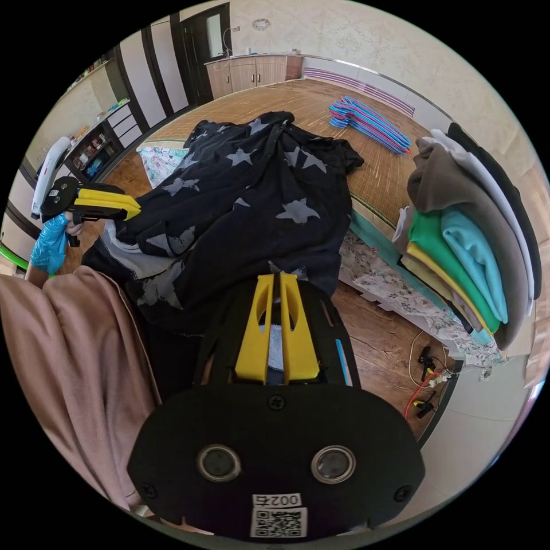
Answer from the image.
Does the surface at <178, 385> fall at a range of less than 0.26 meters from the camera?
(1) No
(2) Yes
(2)
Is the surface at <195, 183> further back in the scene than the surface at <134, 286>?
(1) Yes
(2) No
(1)
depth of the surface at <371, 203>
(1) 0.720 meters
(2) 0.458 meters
(2)
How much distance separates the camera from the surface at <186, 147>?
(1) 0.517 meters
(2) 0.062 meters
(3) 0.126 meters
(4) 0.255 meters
(1)
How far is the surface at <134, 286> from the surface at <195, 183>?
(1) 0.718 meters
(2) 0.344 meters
(2)
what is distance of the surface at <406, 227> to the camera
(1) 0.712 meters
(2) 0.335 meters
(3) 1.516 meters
(2)
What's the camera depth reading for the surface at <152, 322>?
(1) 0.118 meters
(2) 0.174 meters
(2)
